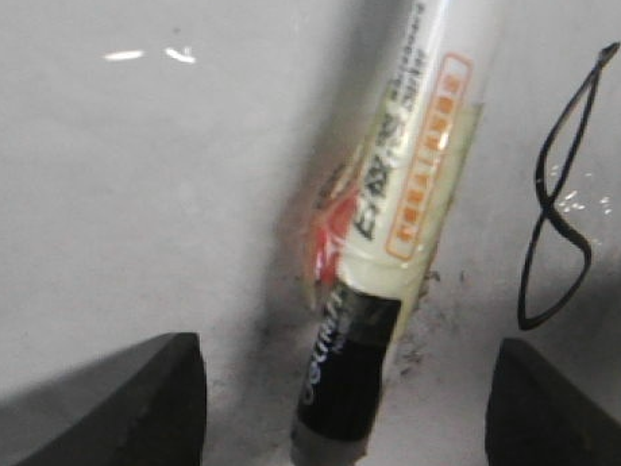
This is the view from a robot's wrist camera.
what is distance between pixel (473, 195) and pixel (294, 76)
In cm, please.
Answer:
5.7 cm or so.
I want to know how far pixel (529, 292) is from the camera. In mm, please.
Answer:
Pixel (529, 292) sits about 174 mm away.
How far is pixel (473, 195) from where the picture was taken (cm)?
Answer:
About 14.5 cm from the camera.
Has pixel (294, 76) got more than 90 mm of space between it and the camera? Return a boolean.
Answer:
true
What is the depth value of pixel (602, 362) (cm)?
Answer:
Looks like 21.6 cm.
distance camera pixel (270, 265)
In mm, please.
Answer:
About 122 mm.
